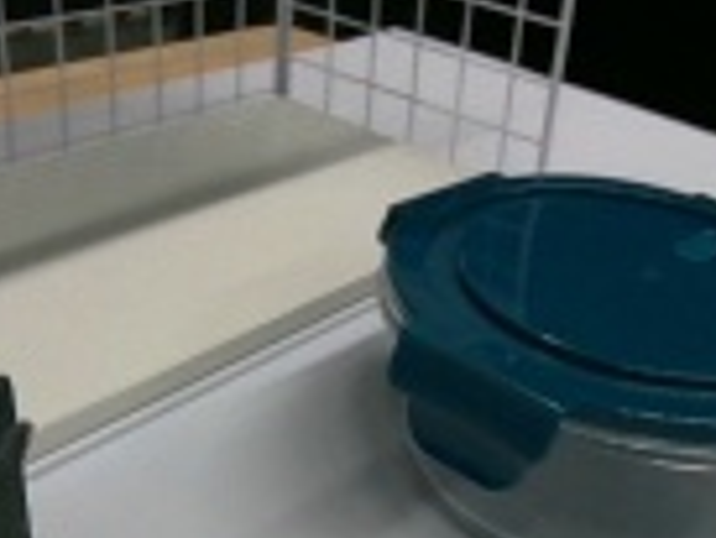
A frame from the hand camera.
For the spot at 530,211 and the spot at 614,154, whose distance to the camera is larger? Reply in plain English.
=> That's the spot at 614,154.
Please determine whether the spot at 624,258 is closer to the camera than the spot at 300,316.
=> yes
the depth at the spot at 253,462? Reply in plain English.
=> That's 33.8 cm.
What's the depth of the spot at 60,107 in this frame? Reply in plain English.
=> 54.9 cm or so.
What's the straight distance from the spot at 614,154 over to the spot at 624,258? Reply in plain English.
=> About 29.4 cm apart.
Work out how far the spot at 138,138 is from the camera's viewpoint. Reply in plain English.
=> I'd say 51.5 cm.
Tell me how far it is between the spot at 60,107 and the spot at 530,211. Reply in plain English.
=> 28.0 cm
